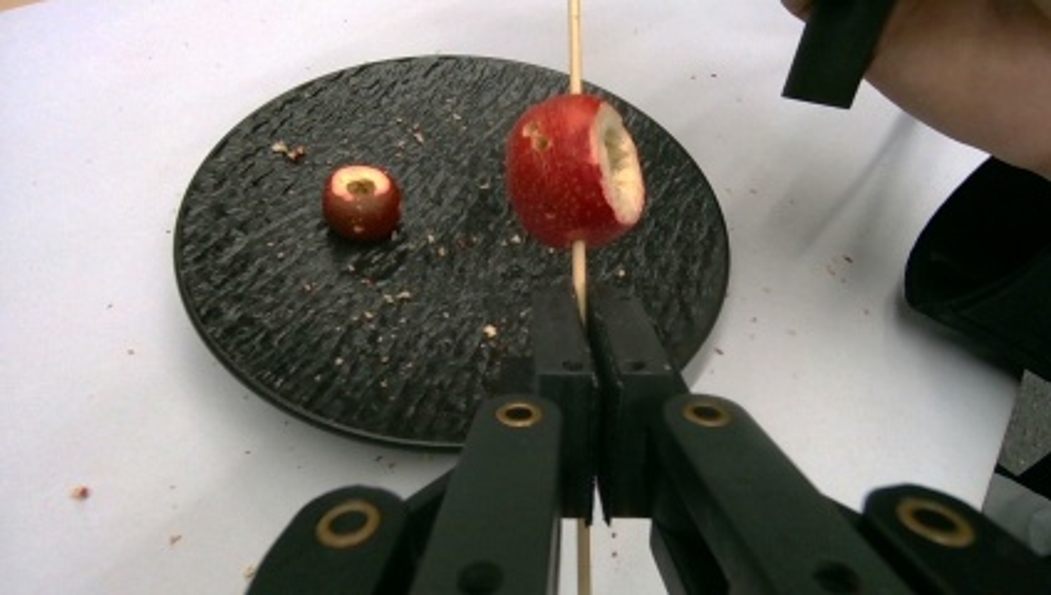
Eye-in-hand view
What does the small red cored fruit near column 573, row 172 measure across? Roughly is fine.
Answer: approximately 22 millimeters
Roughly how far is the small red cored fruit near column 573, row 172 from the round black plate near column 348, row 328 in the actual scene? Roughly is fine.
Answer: approximately 123 millimeters
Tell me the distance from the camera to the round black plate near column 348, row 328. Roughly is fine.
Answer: approximately 181 millimeters
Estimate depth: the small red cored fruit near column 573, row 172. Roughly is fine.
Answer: approximately 83 millimeters
